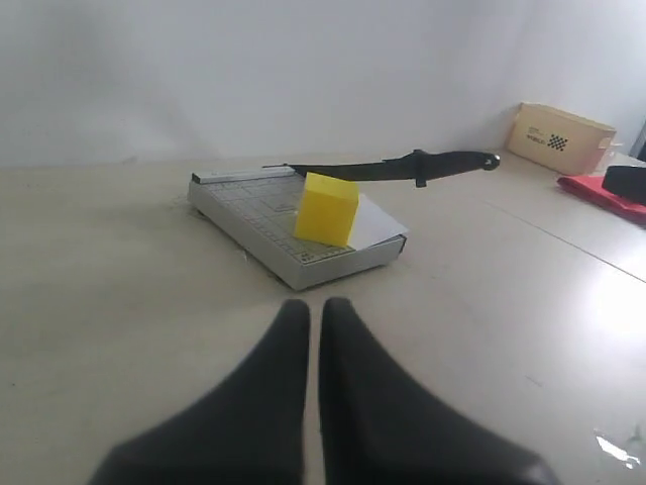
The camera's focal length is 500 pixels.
The white paper at (379, 220) is at a depth of 63.9 centimeters.
The black cutter blade at (404, 167) is at a depth of 60.6 centimeters.
The surface at (505, 29) is at a depth of 115.2 centimeters.
The surface at (400, 56) is at a depth of 98.0 centimeters.
The small grey gridded trimmer at (252, 206) is at a depth of 59.7 centimeters.
The yellow cube at (325, 209) is at a depth of 53.5 centimeters.
The surface at (461, 273) is at a depth of 63.7 centimeters.
